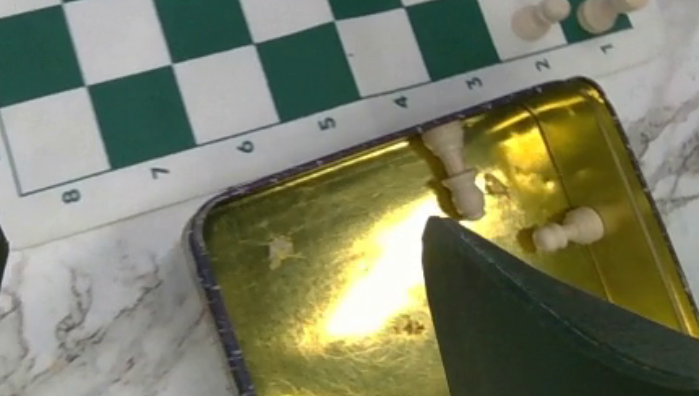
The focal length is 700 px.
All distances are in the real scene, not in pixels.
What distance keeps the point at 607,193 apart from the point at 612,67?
80 mm

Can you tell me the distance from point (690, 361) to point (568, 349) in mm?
13

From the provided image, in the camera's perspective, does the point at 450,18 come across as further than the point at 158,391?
Yes

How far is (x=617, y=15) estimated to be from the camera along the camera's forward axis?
357mm

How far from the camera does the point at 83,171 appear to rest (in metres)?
0.272

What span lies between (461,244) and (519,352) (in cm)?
2.9

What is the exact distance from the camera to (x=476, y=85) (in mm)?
329

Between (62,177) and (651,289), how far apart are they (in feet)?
0.785

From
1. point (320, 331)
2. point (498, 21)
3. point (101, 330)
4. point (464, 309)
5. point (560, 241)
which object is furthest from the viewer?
point (498, 21)

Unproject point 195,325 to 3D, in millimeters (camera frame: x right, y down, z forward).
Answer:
(-62, 51, 282)

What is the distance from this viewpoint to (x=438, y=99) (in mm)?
323

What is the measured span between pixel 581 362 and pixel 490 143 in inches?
9.62

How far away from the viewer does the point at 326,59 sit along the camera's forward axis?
30.8 cm

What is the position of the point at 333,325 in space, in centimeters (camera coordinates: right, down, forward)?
(-0.8, 5.2, 29.5)

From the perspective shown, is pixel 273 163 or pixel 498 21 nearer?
pixel 273 163

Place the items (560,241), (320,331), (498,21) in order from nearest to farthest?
1. (320,331)
2. (560,241)
3. (498,21)

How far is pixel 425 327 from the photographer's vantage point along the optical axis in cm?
30.7

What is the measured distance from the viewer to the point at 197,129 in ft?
0.945

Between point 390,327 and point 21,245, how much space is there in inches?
6.02

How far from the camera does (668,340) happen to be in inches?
3.56

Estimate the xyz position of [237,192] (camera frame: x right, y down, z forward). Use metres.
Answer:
(-0.038, -0.002, 0.237)

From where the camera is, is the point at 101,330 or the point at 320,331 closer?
the point at 101,330

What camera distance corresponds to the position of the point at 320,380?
0.955ft
